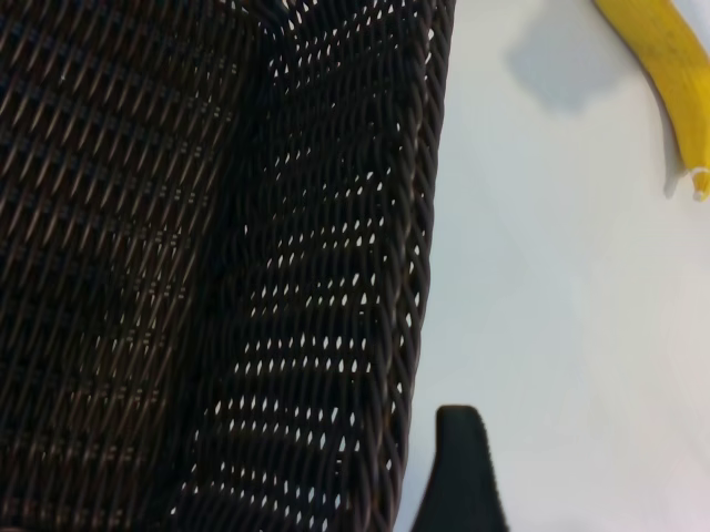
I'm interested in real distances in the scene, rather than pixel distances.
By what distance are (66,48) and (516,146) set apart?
253mm

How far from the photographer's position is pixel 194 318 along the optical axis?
257mm

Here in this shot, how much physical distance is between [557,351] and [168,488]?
23.9 centimetres

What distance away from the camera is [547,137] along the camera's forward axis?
14.88 inches

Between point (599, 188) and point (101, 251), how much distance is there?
1.046 feet

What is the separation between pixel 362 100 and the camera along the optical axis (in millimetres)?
220

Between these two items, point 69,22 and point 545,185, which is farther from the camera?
point 545,185

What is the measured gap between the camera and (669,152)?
448mm

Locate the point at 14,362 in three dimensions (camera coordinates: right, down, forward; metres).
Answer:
(-0.132, 0.043, 0.220)

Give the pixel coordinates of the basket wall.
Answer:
(366,278)

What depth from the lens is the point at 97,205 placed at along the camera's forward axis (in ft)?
0.797

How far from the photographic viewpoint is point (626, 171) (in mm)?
417

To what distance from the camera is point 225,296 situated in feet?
0.842

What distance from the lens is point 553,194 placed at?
0.375m

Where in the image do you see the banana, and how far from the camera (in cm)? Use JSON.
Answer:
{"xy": [666, 57], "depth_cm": 40.9}

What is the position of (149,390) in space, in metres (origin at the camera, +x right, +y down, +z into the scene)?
(-0.090, 0.059, 0.244)

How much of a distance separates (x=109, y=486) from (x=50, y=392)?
4.4cm

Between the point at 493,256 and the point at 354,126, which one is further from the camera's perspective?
the point at 493,256
